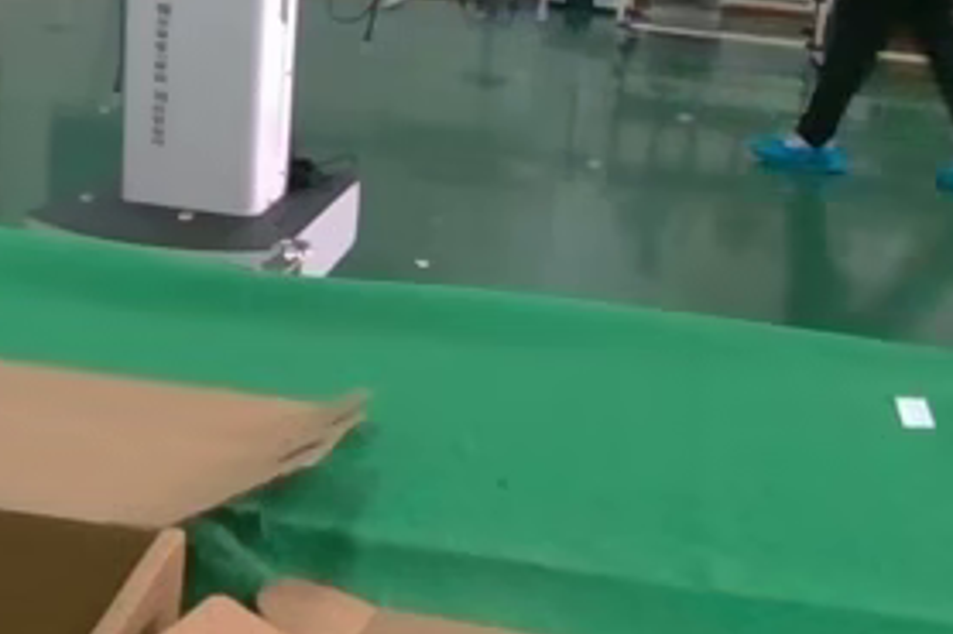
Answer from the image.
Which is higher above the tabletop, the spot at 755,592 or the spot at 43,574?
the spot at 43,574
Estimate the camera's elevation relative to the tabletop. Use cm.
about 27.6 cm
